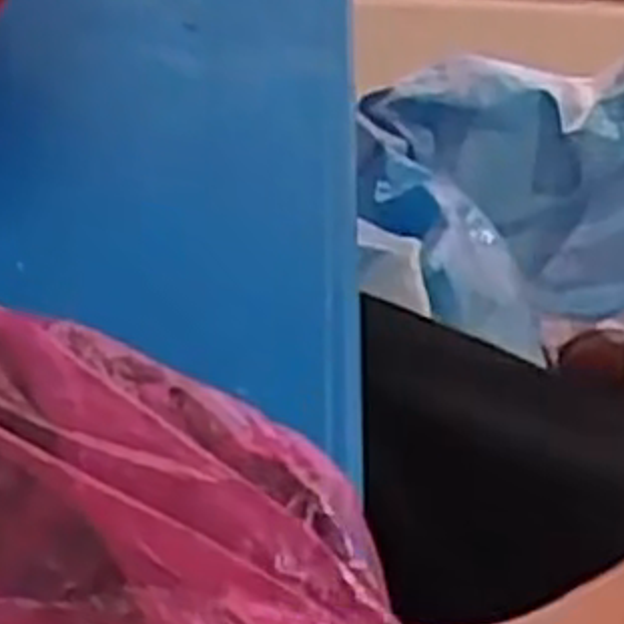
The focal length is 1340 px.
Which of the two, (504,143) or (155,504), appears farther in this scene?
(504,143)

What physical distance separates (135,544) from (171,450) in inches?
1.03

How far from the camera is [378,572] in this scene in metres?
0.328

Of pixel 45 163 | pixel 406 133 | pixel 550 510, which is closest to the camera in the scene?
pixel 45 163

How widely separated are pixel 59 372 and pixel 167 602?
0.068 meters

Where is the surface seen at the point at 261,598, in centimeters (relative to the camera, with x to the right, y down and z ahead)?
(-1.1, 6.5, 30.4)

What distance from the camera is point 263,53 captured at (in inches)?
18.08

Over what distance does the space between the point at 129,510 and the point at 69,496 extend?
0.58 inches

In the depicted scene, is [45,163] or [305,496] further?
[45,163]

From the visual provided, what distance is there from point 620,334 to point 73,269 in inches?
29.13

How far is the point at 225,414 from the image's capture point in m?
0.338

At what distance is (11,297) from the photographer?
420mm

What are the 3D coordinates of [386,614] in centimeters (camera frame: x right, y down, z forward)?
(1.7, 7.2, 32.2)

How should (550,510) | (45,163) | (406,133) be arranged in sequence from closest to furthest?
(45,163) < (550,510) < (406,133)

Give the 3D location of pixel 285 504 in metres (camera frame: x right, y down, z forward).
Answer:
(-0.006, 0.047, 0.328)

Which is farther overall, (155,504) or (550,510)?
(550,510)

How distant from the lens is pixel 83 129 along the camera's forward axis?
1.411 feet

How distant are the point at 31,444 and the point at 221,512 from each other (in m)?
0.049

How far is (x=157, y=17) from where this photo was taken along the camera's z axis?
1.499 ft

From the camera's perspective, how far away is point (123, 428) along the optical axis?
32.5 cm

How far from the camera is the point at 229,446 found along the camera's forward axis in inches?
12.99

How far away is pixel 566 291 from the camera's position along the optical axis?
1.042 m

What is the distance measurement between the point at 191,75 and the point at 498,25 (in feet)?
3.552
